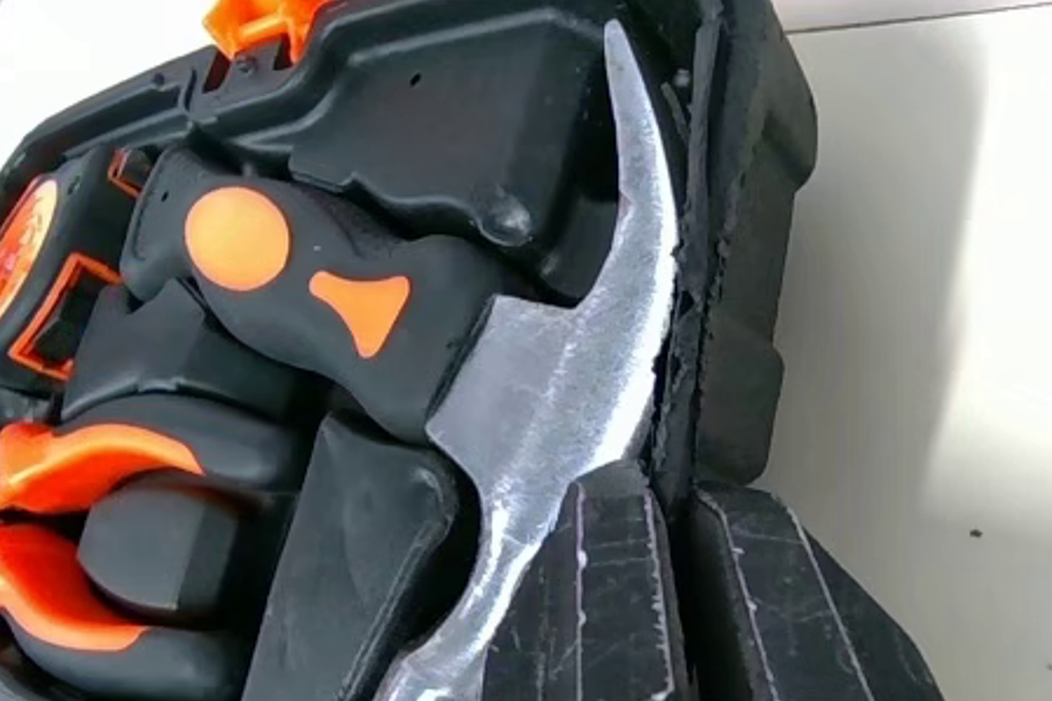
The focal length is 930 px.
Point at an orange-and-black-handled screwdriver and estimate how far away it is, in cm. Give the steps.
Pixel: (357, 305)
Edge pixels: (269, 356), (349, 207)
Apparent span = sqrt((349 - 269)**2 + (356 - 207)**2) = 169 px
True span ~ 2.9 cm
Distance = focal length * true span / apparent span = 930 * 2.9 / 169 = 16.0 cm
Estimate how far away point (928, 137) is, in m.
0.141
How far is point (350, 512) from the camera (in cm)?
13.4
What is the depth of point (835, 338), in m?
0.138
